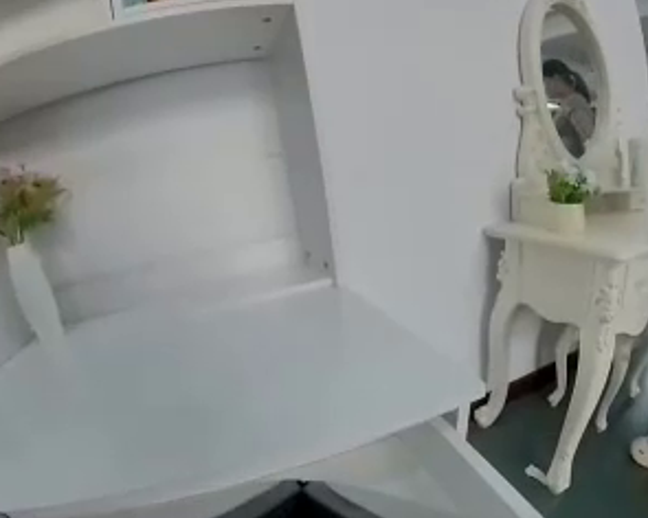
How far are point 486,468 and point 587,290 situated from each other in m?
0.708

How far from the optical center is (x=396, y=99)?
83.6 cm

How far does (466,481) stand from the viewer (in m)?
0.247

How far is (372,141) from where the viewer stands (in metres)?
0.835

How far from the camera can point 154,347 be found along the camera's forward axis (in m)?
0.466

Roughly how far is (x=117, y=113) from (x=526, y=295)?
1162mm

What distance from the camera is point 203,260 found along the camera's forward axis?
2.473ft

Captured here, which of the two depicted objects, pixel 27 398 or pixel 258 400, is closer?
pixel 258 400

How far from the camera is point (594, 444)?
914 mm

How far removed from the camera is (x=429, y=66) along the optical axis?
33.45 inches

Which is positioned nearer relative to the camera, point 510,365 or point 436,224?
point 436,224

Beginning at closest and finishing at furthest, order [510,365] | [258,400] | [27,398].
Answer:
[258,400], [27,398], [510,365]

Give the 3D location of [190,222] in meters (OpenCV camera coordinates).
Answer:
(-0.305, -0.089, 0.736)

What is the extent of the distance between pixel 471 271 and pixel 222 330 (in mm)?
817

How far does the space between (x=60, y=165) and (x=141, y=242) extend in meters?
0.257

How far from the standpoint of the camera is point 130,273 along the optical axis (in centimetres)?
69.9

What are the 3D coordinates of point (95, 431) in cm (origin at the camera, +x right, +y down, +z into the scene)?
(-24.4, 17.4, 27.5)

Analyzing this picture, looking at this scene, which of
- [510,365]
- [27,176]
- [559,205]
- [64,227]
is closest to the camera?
[27,176]

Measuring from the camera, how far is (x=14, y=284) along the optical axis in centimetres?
51.9

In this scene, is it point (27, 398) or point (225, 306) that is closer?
point (27, 398)

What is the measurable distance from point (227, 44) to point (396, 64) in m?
0.430

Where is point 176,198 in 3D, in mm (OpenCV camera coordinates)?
(-329, -144, 719)

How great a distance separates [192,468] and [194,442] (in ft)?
0.113
